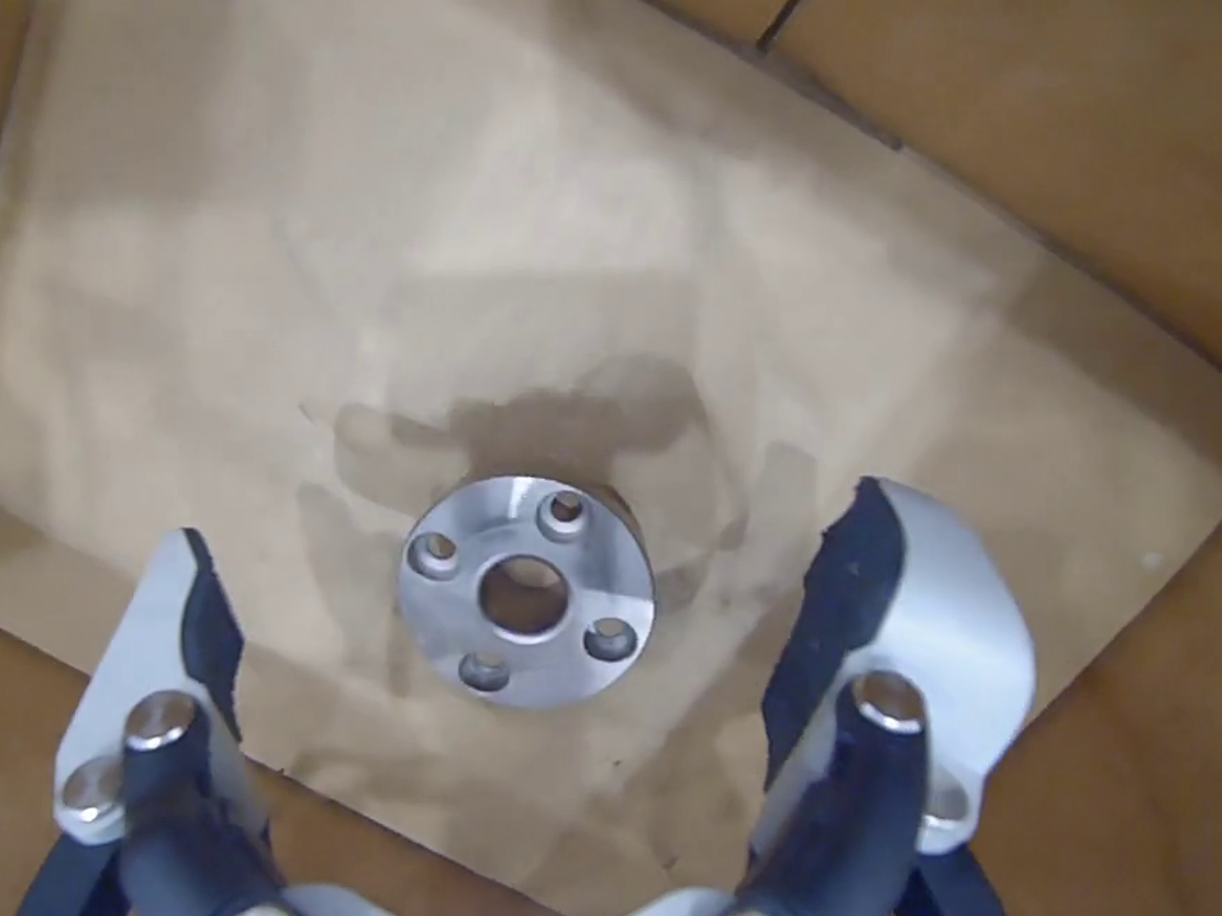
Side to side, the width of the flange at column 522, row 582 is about 5 cm.
